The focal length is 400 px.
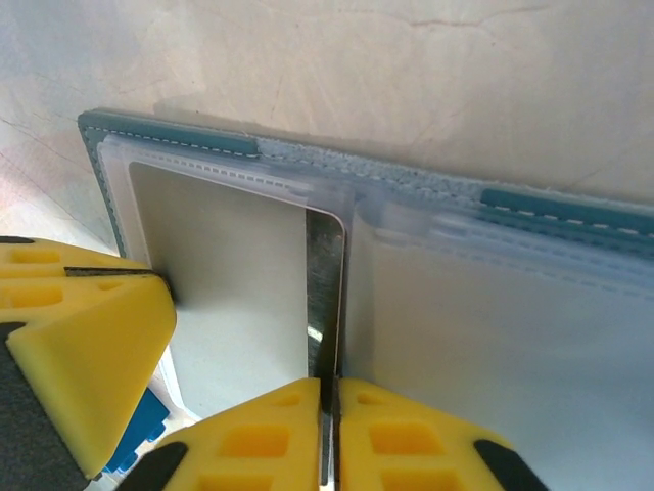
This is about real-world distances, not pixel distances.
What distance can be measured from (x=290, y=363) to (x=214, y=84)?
0.07 m

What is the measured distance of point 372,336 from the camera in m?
0.08

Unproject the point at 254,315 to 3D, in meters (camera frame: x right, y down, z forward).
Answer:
(-0.016, 0.017, 0.098)

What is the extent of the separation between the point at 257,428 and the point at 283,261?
32mm

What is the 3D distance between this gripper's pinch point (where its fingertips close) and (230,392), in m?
0.04

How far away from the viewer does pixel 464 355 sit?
0.250ft

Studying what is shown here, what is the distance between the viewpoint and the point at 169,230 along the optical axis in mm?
99

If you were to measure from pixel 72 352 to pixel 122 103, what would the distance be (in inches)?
2.28

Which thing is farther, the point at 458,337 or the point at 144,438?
the point at 144,438

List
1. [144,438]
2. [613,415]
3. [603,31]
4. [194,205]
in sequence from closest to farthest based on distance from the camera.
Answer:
[603,31] → [613,415] → [194,205] → [144,438]

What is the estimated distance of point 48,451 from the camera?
0.07 m

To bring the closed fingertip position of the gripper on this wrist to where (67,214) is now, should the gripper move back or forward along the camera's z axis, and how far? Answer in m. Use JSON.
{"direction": "forward", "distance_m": 0.045}

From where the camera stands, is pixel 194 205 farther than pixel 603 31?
Yes

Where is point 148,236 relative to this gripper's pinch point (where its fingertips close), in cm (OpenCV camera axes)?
(-4.7, -3.8, 1.2)

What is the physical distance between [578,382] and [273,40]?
3.08 inches

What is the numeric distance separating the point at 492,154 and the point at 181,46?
0.201 feet

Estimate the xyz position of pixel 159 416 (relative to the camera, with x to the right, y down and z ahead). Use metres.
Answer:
(-0.075, 0.078, 0.183)

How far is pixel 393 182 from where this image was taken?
2.68 inches

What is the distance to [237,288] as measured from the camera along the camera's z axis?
0.10 m

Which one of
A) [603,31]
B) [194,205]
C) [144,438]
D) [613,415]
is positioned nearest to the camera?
[603,31]

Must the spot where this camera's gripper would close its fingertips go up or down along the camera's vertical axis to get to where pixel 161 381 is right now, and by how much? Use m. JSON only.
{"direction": "down", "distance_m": 0.022}

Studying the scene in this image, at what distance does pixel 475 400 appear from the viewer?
0.264 feet

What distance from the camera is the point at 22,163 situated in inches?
5.32

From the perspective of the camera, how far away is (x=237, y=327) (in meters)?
0.10

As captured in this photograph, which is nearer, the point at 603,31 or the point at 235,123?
the point at 603,31

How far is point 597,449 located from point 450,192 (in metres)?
0.06

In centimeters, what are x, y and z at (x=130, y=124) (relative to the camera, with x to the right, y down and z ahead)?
(-4.5, -2.9, 9.3)
